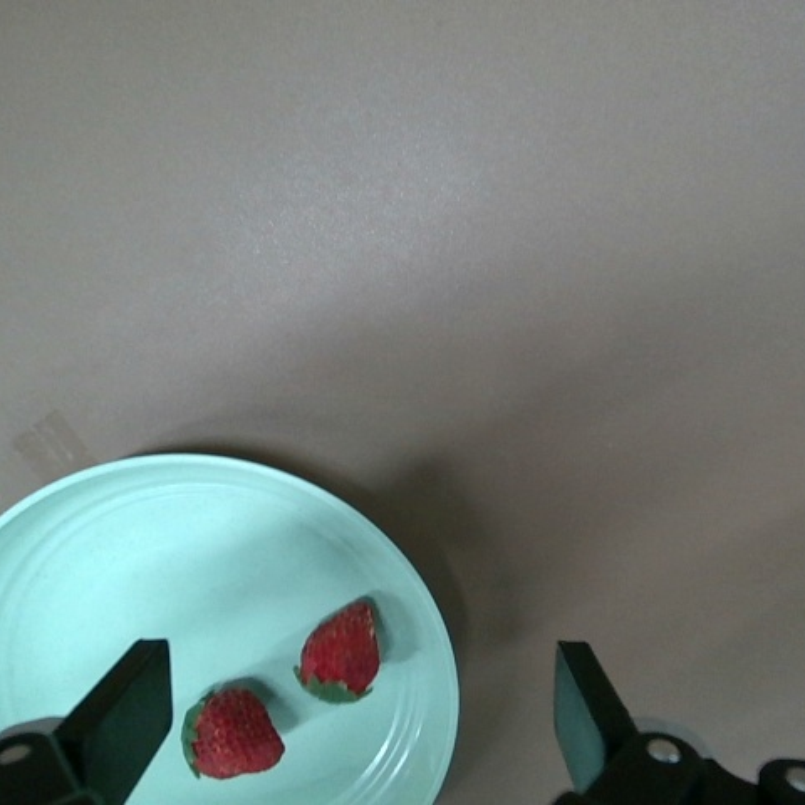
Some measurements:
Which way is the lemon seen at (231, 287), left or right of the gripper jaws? not in view
